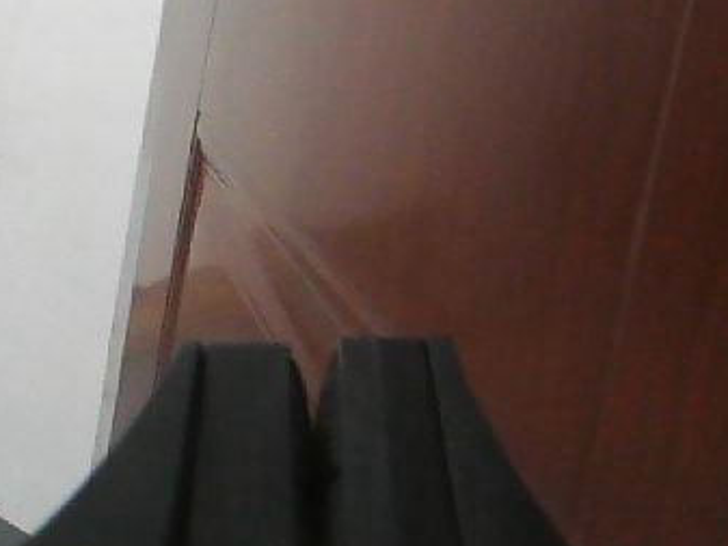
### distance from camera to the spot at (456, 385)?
10.5 centimetres.

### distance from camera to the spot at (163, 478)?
8.7 centimetres.

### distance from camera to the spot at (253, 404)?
9.9 centimetres.

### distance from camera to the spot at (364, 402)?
10.0 centimetres.

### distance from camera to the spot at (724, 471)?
19.5 centimetres.

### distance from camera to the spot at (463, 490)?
8.9 centimetres.

